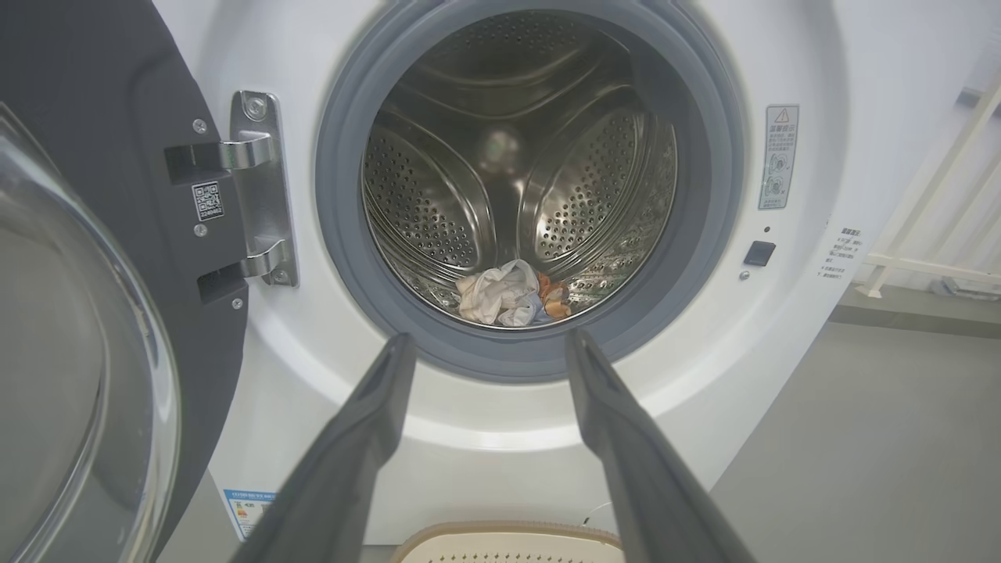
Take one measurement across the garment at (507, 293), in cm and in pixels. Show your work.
True size: about 9.2 cm
Opposite edges: (461, 299), (536, 290)
Apparent size = sqrt((536 - 461)^2 + (299 - 290)^2) = 76 px
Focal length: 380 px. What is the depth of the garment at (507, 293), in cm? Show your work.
Distance from the camera = focal length * true size / apparent size = 380 * 9.2 / 76 = 46.0 cm
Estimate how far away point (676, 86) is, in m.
0.274
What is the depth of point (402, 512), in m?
0.433
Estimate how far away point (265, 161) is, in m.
0.252
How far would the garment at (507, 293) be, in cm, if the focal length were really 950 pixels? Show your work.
Distance from the camera = focal length * true size / apparent size = 950 * 9.2 / 76 = 115.0 cm
